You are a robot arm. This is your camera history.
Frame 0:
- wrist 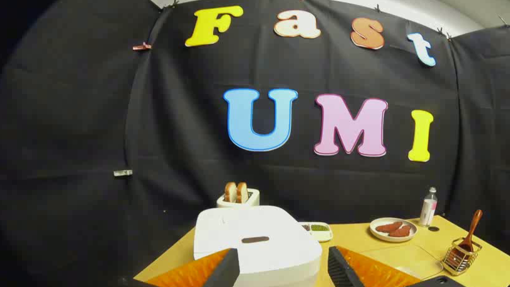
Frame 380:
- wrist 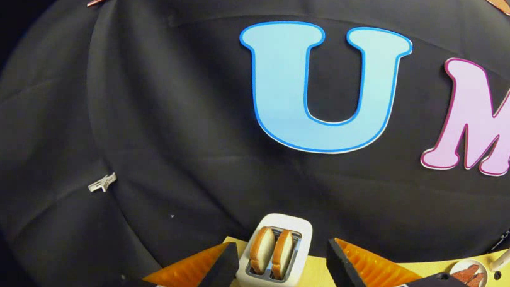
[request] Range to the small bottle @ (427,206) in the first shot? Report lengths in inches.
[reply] The depth is 21.9 inches.
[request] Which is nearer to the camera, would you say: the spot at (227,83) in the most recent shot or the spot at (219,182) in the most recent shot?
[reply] It looks like the spot at (227,83) in the most recent shot is nearer.
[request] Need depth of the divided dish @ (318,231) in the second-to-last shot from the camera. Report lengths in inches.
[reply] Estimated at 24.3 inches.
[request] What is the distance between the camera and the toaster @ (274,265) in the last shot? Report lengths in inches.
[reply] About 11.7 inches from the camera.
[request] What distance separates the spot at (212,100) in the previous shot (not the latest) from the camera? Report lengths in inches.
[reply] Approximately 34.3 inches.
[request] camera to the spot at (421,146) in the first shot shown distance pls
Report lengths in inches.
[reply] That's 28.7 inches.
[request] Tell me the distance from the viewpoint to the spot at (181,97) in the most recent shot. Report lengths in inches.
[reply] The camera is 16.7 inches from the spot at (181,97) in the most recent shot.
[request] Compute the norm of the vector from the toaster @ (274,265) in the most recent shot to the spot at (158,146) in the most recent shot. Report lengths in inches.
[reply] Straight line: 16.8 inches.
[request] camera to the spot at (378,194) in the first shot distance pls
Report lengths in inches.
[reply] It's 29.8 inches away.
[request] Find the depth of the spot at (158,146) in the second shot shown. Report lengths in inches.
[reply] Roughly 19.7 inches from the viewpoint.
